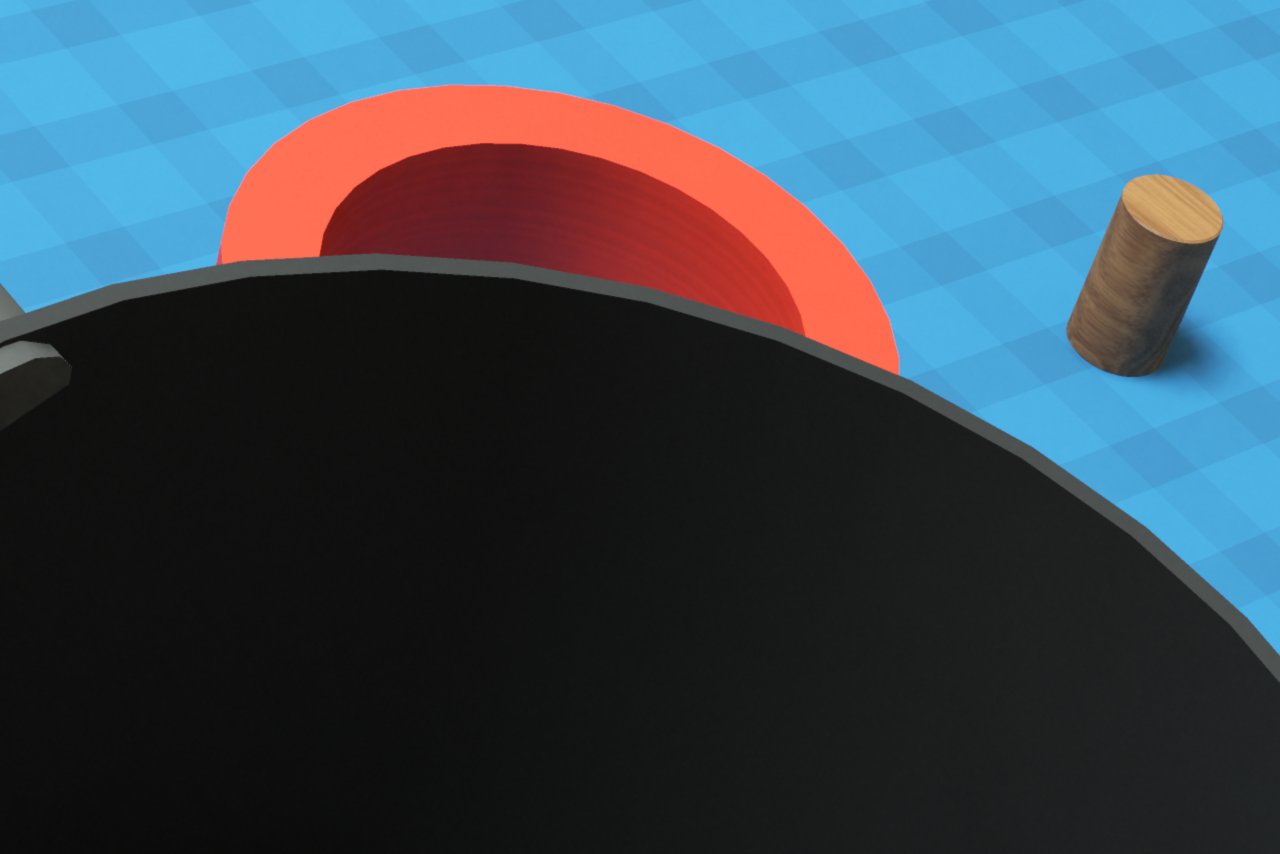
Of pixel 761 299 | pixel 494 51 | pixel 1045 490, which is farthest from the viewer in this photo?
pixel 494 51

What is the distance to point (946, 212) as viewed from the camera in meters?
0.708

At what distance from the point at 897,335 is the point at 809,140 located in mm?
54

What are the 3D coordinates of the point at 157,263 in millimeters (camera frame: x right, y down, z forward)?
(-80, -27, 642)

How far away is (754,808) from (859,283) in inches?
4.39

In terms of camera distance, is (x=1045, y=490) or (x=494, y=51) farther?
(x=494, y=51)

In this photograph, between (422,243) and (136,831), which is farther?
(422,243)

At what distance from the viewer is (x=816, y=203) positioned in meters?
0.700

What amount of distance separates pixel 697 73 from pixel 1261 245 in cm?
11.1

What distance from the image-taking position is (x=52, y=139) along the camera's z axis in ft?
2.163

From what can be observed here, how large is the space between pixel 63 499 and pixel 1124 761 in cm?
13.5

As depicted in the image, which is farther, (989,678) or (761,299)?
(761,299)

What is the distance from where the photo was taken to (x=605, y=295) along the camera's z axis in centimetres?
47.9

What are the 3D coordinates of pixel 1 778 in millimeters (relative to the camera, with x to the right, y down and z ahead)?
(-83, 46, 501)

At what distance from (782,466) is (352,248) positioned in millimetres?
134

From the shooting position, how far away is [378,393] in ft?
1.590

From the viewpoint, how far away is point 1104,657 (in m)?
0.478

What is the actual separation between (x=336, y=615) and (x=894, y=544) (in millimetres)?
75

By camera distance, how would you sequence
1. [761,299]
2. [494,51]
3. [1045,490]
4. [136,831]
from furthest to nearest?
[494,51] > [761,299] > [136,831] > [1045,490]

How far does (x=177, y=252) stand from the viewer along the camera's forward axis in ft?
2.117

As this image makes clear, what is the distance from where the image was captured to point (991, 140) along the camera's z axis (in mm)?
729

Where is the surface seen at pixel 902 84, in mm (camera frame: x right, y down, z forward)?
(50, -65, 735)

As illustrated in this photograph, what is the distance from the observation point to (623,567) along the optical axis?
0.506m
